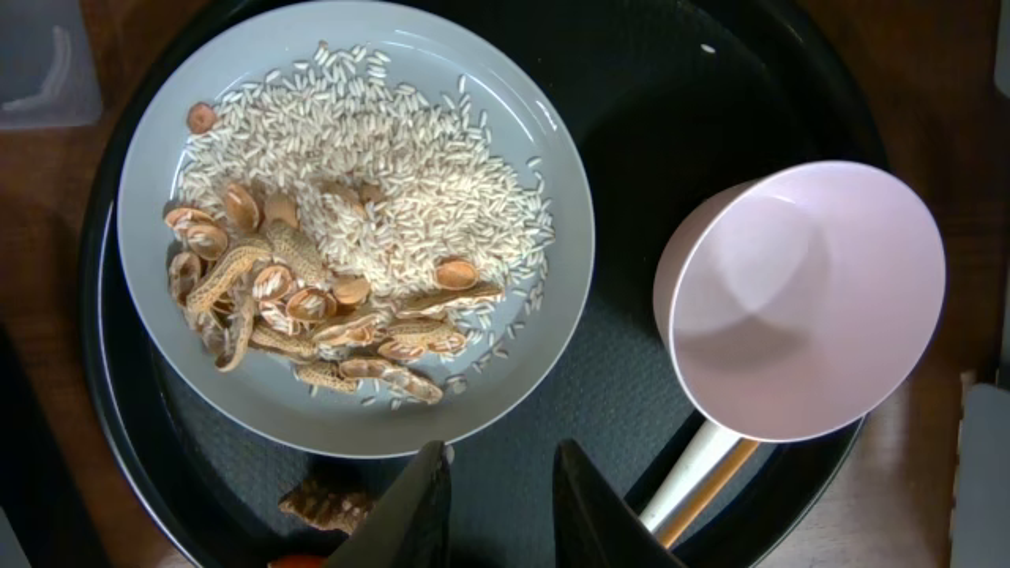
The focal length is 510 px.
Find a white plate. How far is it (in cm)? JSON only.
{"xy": [324, 425], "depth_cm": 23.4}
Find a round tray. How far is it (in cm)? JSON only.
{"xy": [703, 92], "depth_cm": 22.7}
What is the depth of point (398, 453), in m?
0.23
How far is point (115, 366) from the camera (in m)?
0.21
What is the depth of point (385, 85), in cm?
20.6
